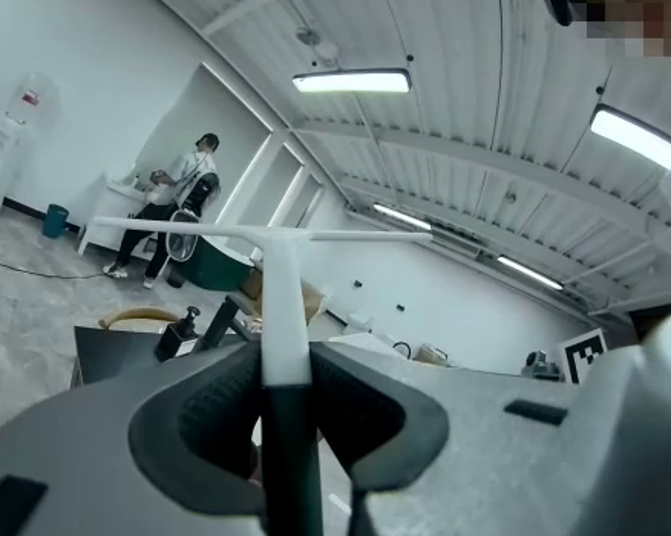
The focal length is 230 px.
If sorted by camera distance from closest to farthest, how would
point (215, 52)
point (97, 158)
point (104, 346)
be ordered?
point (104, 346) → point (97, 158) → point (215, 52)

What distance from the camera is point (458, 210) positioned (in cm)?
354.7

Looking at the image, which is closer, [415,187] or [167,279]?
[167,279]

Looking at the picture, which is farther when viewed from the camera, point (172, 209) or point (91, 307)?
point (172, 209)

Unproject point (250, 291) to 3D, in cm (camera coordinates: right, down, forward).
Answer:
(-125.4, 38.2, 330.9)

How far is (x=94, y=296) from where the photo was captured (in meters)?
1.152

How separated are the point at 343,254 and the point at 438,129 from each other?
11.407ft

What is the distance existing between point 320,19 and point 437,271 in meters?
4.440

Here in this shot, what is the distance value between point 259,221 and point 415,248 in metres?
3.146

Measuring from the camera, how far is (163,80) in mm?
1479

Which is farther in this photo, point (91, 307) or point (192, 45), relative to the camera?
point (192, 45)

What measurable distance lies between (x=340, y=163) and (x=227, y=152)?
2108 millimetres

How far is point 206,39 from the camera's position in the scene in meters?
1.440

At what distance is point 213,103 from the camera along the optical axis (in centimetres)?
211.3

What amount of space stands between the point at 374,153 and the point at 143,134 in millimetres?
3037

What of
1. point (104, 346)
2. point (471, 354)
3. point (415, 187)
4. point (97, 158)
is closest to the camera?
point (104, 346)

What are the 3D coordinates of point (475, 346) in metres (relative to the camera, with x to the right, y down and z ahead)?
(2.710, 1.543, 4.290)

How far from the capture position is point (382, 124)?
2421 millimetres

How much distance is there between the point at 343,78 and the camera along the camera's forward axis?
150.4 cm

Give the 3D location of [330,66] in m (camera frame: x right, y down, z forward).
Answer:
(0.045, -1.791, 1.625)

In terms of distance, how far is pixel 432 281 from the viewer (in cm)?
460.8

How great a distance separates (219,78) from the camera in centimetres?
198.7

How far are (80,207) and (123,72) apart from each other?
4.893 feet
